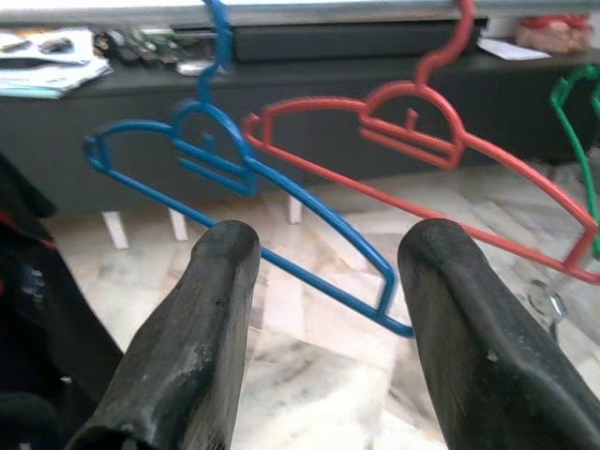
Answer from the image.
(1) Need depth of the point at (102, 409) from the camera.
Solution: 62 millimeters
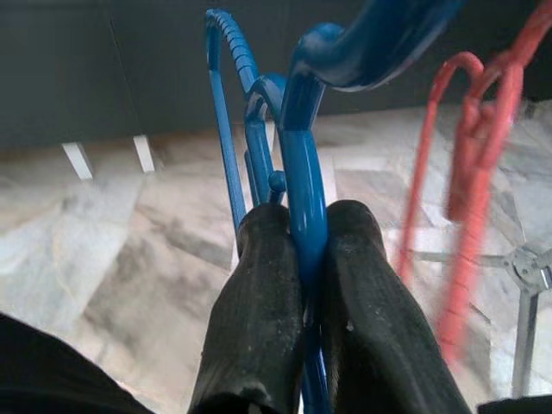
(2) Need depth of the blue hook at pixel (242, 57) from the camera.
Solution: 140 millimeters
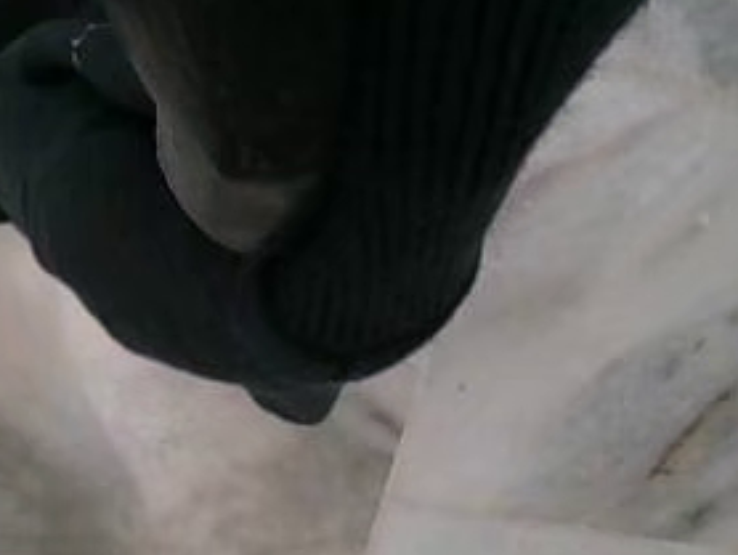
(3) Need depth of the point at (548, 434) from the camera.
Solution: 701 millimeters
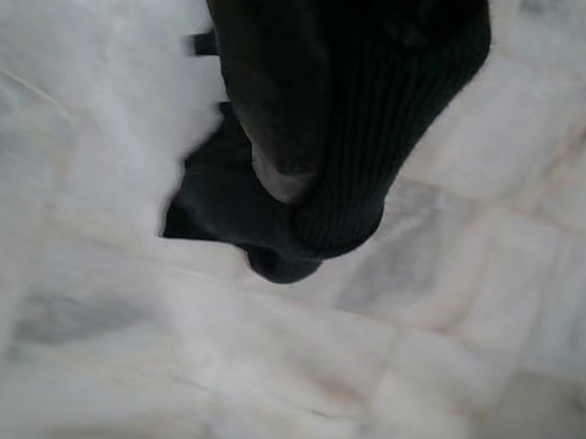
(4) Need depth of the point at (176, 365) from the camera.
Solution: 650 millimeters
